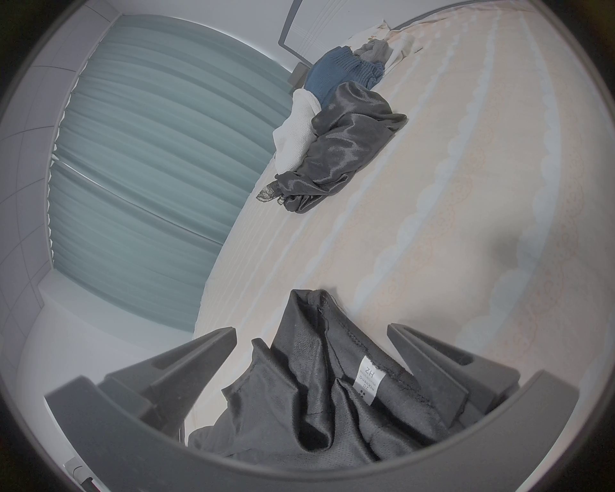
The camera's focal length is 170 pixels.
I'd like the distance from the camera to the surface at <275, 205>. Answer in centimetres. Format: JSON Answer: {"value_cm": 42.8}
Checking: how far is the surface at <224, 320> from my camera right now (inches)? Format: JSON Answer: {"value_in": 16.2}
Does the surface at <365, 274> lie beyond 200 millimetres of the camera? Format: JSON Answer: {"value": false}
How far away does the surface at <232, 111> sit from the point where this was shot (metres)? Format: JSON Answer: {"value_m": 1.057}
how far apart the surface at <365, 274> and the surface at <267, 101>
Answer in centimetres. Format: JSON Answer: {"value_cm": 162.1}
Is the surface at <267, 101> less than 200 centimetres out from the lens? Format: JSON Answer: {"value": true}
